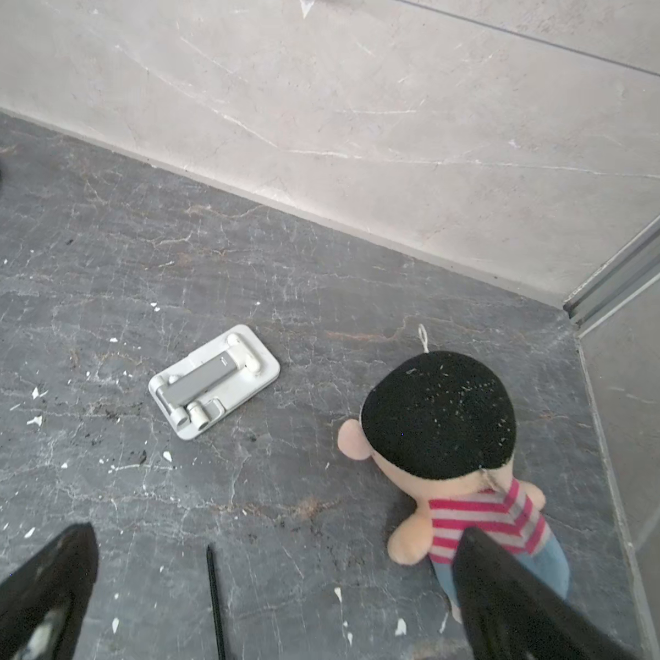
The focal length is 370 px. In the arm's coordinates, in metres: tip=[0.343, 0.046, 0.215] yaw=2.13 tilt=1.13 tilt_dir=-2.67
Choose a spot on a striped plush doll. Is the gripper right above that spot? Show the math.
Striped plush doll: at (436, 427)
Going straight down, the gripper lands at: (223, 598)
Gap right in the picture ~ 0.136 m
Gap up in the picture ~ 0.087 m
Picture right, in the arm's axes = (cos(yaw), sin(yaw)) = (cos(2.13), sin(2.13)) = (-0.531, 0.848)
Picture up, in the arm's axes = (-sin(yaw), cos(yaw)) = (-0.848, -0.531)
Move = gap right * picture right + gap up * picture up = 0.136 * (-0.531, 0.848) + 0.087 * (-0.848, -0.531) = (-0.146, 0.069) m
Target = tip + move = (0.343, 0.046) + (-0.146, 0.069) = (0.197, 0.115) m
Distance to move = sqrt((-0.146)**2 + 0.069**2) = 0.161 m
Lined up (within 0.02 m)? 0.161 >= 0.02, so no
